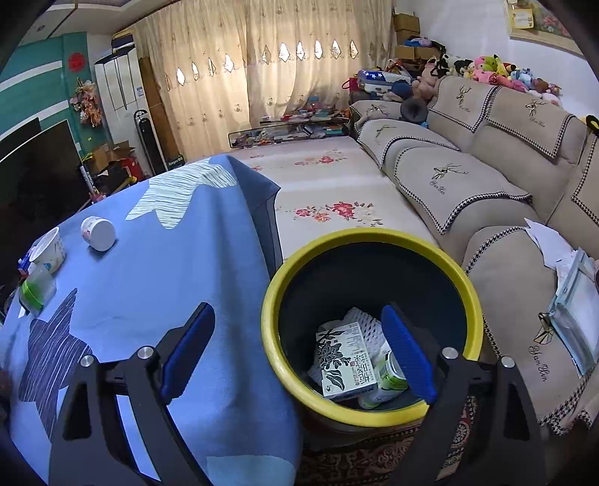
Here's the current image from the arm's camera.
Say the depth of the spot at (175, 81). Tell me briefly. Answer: Estimated at 1.96 m.
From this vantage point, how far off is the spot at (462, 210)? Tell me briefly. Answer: 0.68 m, roughly.
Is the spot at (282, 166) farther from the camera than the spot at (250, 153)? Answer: no
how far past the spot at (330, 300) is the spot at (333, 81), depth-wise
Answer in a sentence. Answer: The gap is 1.83 m.
